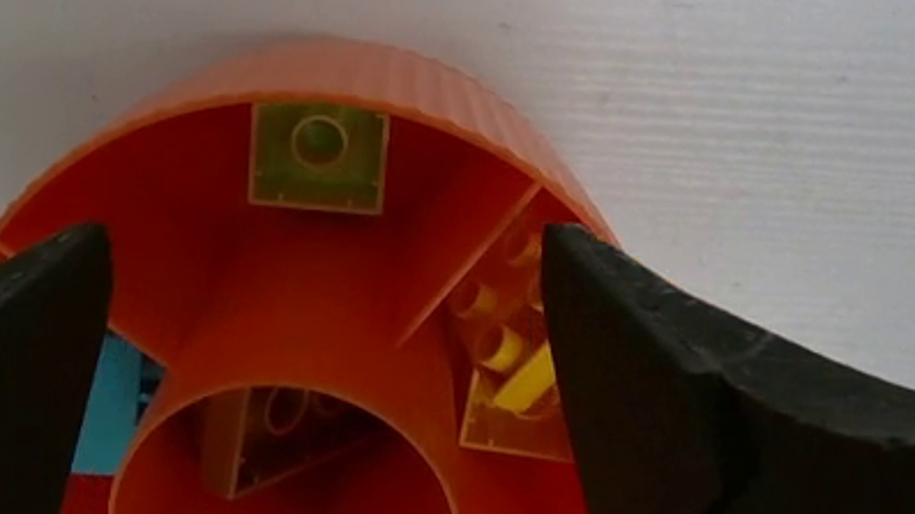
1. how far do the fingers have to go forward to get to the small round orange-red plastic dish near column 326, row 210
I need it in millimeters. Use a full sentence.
Only counting the approach direction, the small round orange-red plastic dish near column 326, row 210 is forward of the fingertip plane by 38 mm.
